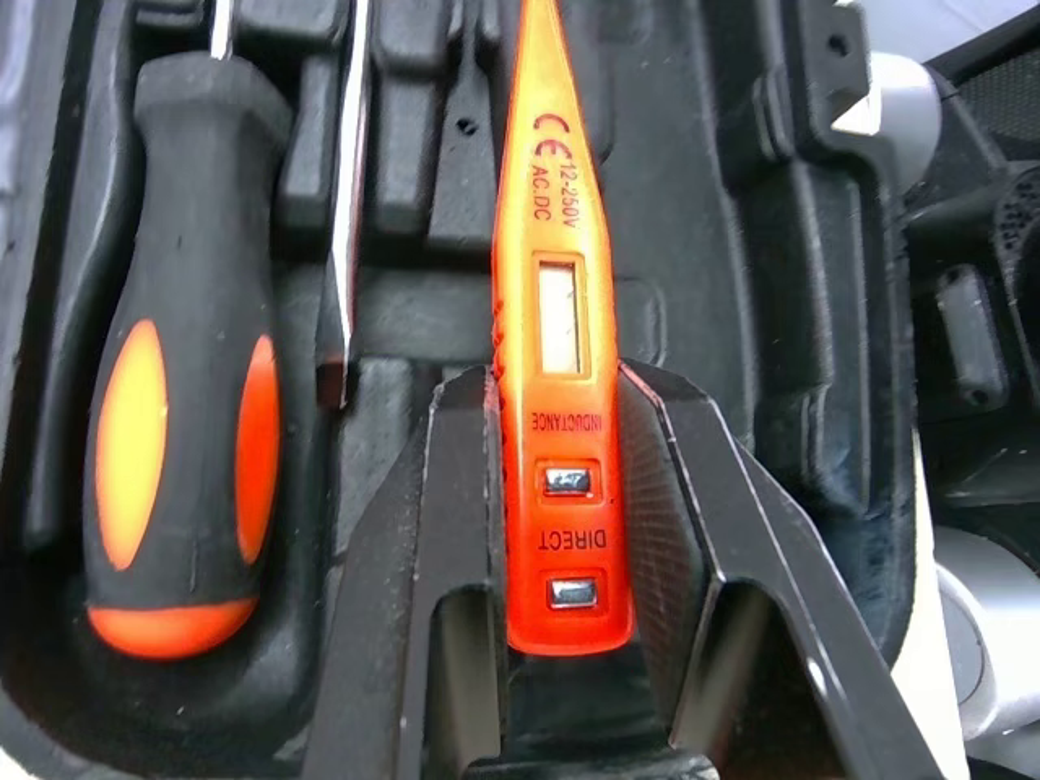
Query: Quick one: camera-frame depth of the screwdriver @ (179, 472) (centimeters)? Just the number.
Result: 8.3
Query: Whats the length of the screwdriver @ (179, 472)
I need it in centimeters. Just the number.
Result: 8.9
